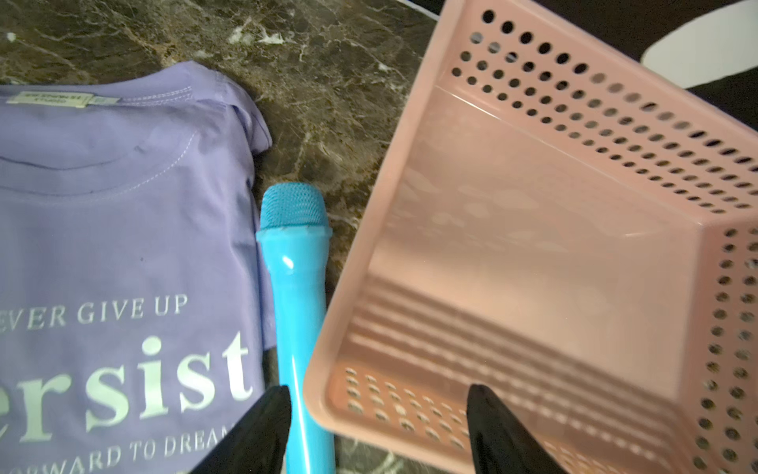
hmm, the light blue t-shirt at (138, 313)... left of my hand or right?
left

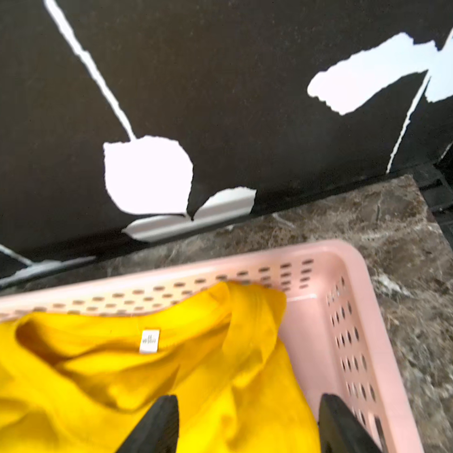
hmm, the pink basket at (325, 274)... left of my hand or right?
right

